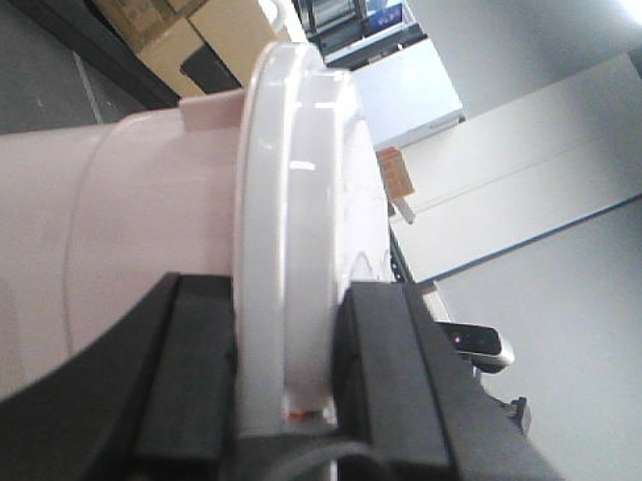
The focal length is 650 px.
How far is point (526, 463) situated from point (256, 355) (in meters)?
0.04

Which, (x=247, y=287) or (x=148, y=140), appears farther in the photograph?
(x=148, y=140)

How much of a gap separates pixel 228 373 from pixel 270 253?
0.85 inches

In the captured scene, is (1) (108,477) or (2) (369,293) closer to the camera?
(1) (108,477)

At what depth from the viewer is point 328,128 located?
0.12 meters

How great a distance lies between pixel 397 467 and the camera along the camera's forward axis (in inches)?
2.93

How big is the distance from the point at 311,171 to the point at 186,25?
1201 mm

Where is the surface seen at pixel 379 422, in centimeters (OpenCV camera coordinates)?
(0.7, 2.1, 8.0)

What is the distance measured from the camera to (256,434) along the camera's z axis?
0.10 meters

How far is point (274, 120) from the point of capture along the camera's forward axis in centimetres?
11.7

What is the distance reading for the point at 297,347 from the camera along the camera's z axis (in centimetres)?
10.5

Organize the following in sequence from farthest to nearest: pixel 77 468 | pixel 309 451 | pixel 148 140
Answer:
pixel 148 140
pixel 309 451
pixel 77 468

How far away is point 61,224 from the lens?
16.1cm

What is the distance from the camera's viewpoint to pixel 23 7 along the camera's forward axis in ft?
3.17

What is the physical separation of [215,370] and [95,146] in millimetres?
101

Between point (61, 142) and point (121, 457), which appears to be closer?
point (121, 457)

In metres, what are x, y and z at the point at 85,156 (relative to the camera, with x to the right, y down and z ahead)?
(-0.061, -0.022, 0.166)

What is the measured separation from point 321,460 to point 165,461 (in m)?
0.02

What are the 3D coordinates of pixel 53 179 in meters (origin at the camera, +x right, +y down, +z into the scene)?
(-0.070, -0.016, 0.166)

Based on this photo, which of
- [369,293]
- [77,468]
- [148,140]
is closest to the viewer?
[77,468]

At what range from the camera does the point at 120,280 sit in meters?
0.15

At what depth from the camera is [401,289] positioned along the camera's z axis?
0.372 feet
